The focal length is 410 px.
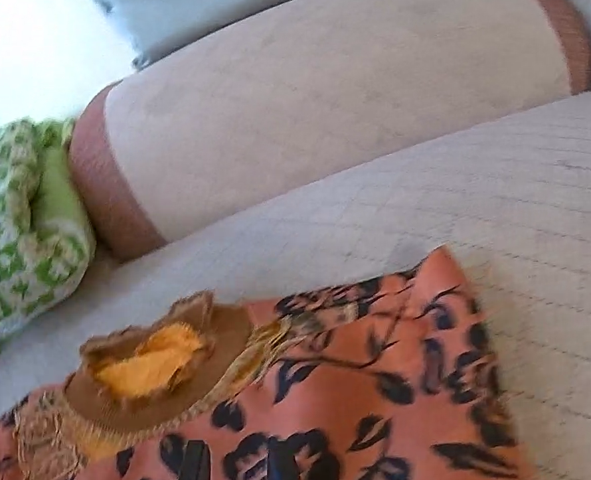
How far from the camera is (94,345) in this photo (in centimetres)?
28.6

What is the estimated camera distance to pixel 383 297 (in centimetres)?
23.9

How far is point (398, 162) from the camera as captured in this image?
0.411m

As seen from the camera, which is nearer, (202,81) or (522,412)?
(522,412)

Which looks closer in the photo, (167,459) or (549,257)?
(167,459)

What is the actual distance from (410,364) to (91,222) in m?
0.450

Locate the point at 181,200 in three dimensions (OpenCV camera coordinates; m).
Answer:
(-0.132, -0.049, 0.471)

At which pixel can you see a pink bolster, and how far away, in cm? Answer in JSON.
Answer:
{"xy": [325, 95], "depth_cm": 44.3}

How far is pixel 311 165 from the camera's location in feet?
1.503

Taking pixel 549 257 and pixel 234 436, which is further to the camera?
pixel 549 257

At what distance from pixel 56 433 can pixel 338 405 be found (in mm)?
211

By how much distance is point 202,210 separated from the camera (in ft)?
1.550

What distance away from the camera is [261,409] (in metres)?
0.190

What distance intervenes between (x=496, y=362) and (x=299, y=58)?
1.265ft

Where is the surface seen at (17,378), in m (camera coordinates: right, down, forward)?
(-0.292, 0.133, 0.339)

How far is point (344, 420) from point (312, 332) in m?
0.076

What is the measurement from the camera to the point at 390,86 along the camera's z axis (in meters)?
0.439

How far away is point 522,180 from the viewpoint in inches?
12.16
